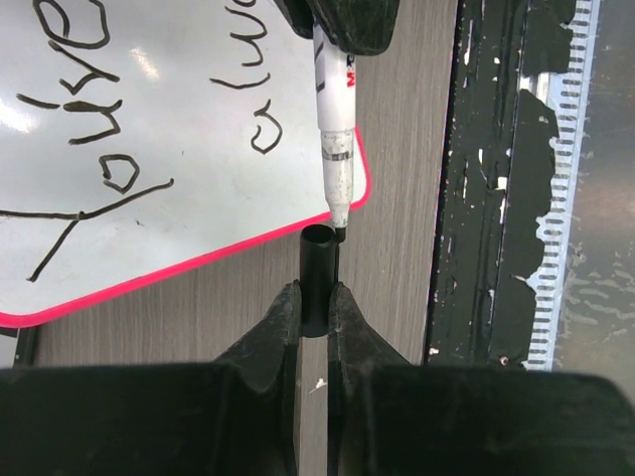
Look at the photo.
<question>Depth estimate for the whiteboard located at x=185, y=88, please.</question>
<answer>About 27.0 cm from the camera.</answer>
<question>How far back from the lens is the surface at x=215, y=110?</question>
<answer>Depth: 28.5 cm.</answer>
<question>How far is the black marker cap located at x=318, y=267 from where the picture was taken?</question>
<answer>Maybe 13.0 cm.</answer>
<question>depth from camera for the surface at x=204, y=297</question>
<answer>About 42.4 cm.</answer>
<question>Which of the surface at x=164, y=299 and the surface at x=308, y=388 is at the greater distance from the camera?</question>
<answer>The more distant is the surface at x=164, y=299.</answer>
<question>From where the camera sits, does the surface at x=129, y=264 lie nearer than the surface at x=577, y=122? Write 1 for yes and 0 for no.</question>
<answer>1</answer>
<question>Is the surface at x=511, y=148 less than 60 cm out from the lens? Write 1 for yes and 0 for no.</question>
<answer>1</answer>
